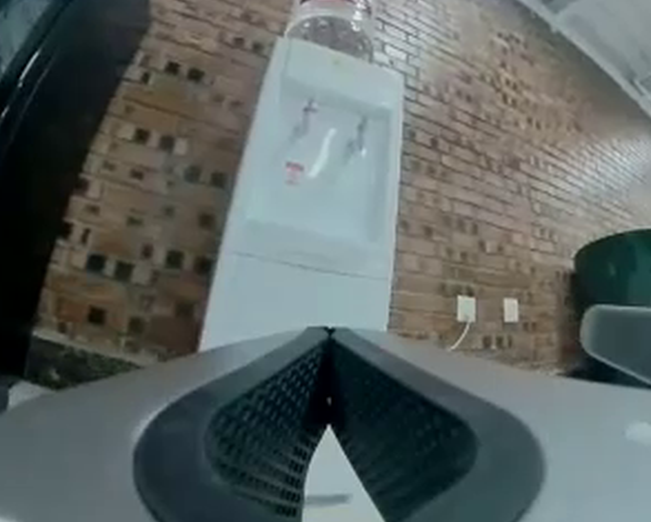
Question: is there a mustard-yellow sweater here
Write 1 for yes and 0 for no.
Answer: 0

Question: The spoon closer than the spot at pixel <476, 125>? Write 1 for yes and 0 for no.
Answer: Not in this picture

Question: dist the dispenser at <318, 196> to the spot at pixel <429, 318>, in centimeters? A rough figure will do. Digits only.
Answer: 70

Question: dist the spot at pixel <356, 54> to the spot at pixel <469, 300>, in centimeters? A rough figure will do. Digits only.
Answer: 92

